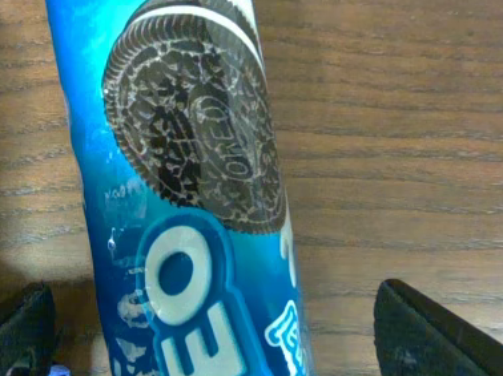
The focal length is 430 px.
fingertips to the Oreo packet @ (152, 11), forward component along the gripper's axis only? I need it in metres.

0.006

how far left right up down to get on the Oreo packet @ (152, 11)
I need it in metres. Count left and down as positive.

(0.010, -0.063)

